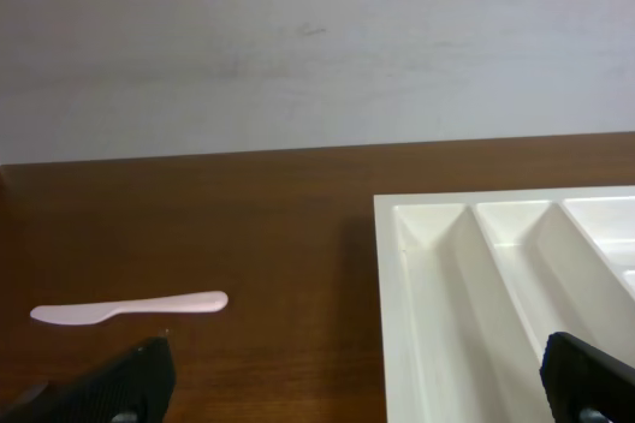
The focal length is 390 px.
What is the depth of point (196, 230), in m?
0.439
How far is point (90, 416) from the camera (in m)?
0.067
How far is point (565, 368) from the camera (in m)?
0.086
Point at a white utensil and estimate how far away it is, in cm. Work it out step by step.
Position in the image: (200, 302)
Opposite edges: (33, 317), (226, 301)
Span in pixels = √((226 − 33)² + (317 − 301)²) = 194 px
Physical span ≈ 17.0 cm
Distance = focal length × physical span / span in pixels = 390 × 17.0 / 194 = 34.2 cm
